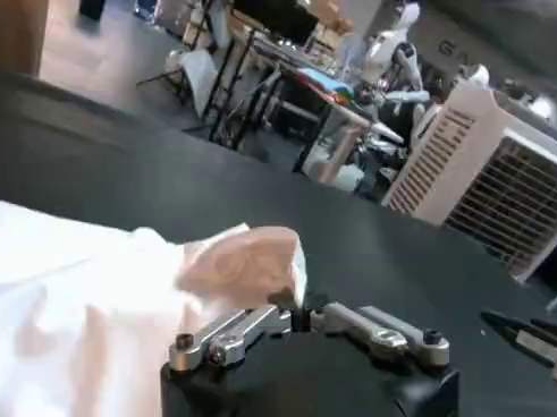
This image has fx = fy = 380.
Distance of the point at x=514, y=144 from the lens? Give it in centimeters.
about 126.6 cm
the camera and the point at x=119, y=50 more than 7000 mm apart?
no
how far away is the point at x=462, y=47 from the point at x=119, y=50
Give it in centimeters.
about 475.3 cm
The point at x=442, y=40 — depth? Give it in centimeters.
about 560.1 cm
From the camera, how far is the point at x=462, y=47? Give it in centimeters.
about 553.5 cm
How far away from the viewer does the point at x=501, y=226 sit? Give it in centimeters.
about 142.0 cm
